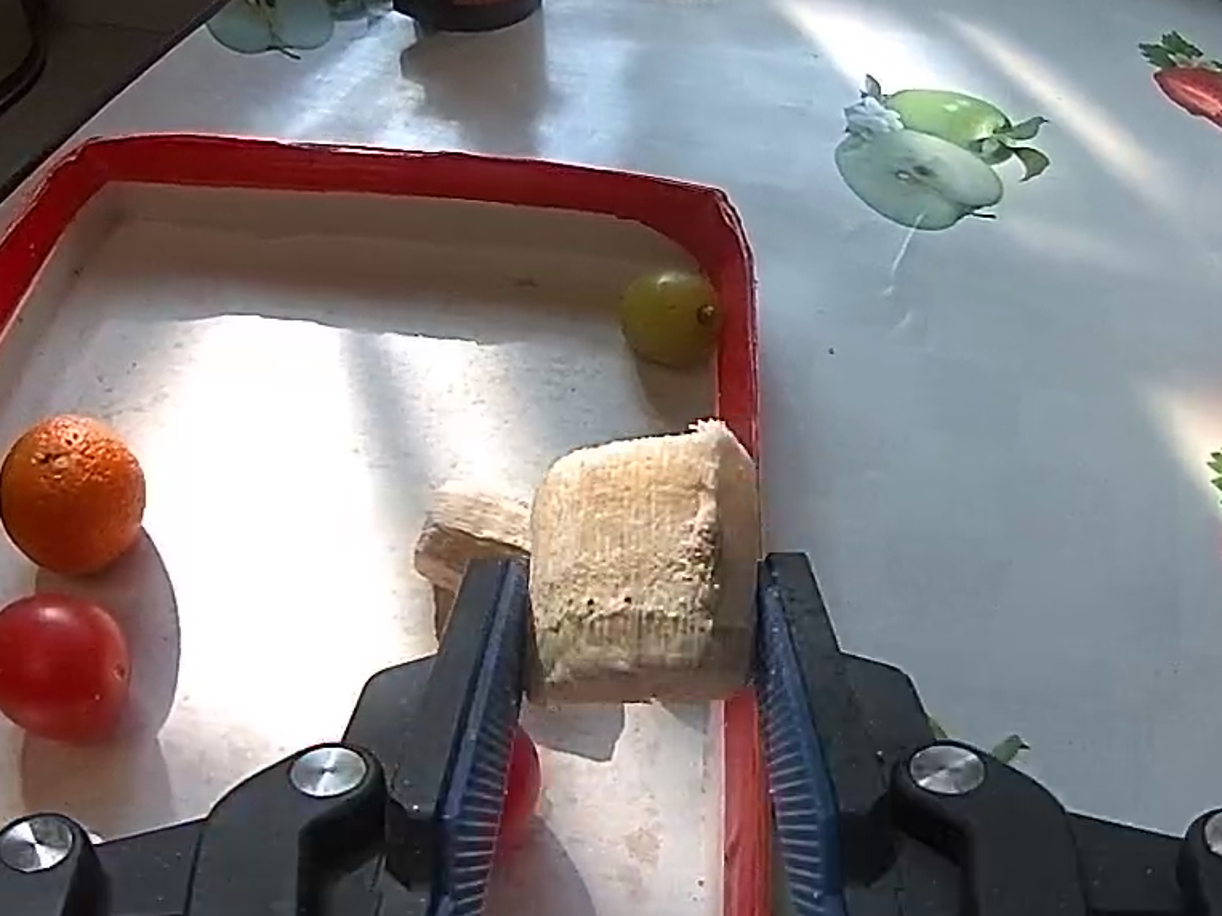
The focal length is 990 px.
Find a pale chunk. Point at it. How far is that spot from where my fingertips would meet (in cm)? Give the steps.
Where the fingertips would meet: pixel (631, 586), depth ≈ 13.1 cm
Pale chunk: pixel (643, 532), depth ≈ 11.0 cm
Forward = object depth − fingertip depth = 11.0 − 13.1 = -2.1 cm
Right of the fingertips ≈ 0.1 cm
Down from the fingertips ≈ -1.2 cm
Straight-line distance = √(forward² + right² + down²) = √((-2.1)² + 0.1² + (-1.2)²) = 2.4 cm
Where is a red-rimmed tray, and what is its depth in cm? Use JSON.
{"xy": [188, 192], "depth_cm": 28.2}
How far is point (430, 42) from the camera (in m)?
0.39
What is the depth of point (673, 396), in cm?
25.7
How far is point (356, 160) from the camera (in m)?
0.28
